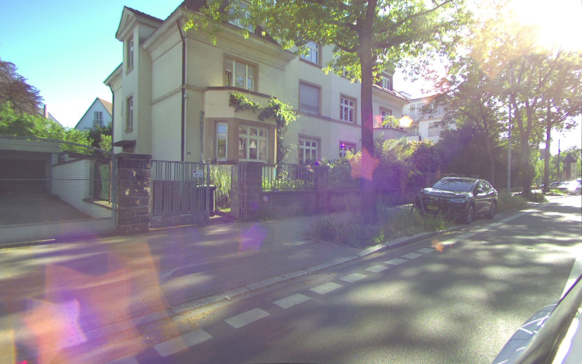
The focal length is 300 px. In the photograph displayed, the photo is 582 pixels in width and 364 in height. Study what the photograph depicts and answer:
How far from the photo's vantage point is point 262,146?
16360 mm

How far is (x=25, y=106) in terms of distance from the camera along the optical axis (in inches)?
1434

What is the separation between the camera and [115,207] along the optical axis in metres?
6.93

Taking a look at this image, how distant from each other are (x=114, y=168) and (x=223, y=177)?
5.68 metres

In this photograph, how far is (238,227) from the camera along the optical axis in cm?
806

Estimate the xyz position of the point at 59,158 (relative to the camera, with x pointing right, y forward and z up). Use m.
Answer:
(-13.68, 18.06, 1.15)

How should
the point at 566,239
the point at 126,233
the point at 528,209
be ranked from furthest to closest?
the point at 528,209, the point at 566,239, the point at 126,233

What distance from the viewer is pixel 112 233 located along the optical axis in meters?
6.88

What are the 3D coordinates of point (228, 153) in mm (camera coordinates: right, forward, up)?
(-2602, 13313, 1083)

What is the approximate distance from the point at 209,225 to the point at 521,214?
44.2 feet

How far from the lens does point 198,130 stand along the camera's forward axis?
1348 centimetres

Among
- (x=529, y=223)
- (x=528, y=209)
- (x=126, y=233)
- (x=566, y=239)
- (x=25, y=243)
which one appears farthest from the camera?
(x=528, y=209)

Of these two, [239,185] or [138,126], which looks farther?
[138,126]

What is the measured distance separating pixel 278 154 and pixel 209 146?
452 centimetres

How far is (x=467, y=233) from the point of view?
28.0 feet

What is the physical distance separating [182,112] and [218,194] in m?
4.04

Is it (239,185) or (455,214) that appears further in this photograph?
(455,214)

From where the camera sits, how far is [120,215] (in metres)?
6.95

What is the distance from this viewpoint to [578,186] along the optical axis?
1297 inches

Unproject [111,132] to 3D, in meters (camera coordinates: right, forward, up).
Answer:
(-12.77, 21.92, 3.24)

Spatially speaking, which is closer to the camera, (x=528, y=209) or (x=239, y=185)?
(x=239, y=185)

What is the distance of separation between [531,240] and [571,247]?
851 mm

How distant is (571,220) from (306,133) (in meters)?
12.5
